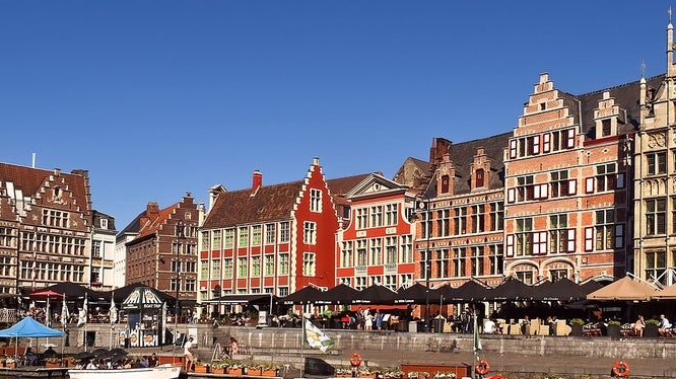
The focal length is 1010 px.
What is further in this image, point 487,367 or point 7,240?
point 7,240

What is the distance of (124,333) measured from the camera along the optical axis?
6108 centimetres

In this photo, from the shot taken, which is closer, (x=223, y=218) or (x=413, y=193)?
(x=413, y=193)

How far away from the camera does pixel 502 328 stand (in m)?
45.6

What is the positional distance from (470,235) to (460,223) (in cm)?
104

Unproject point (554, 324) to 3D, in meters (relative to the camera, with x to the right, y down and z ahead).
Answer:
(9.35, 5.85, 43.39)

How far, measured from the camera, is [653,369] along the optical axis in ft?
124

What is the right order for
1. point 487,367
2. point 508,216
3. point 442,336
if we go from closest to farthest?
point 487,367 → point 442,336 → point 508,216

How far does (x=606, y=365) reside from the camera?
38.9 m

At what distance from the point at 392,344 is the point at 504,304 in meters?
6.28

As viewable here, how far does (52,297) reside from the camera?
6381 centimetres

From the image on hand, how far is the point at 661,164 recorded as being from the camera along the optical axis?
48.0 meters

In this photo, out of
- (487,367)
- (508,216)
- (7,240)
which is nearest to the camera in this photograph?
(487,367)

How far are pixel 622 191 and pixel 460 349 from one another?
509 inches

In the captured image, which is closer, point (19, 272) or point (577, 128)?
point (577, 128)

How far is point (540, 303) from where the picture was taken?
156ft

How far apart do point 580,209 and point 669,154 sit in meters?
6.26

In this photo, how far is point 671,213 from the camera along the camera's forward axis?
155 feet

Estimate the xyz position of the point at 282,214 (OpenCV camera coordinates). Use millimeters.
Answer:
(-3879, 1744, 70684)

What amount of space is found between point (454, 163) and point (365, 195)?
692 centimetres

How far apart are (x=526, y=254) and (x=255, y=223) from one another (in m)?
24.1

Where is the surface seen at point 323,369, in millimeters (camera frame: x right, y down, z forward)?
(-621, 7617, 42634)

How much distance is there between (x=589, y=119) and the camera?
54835 millimetres
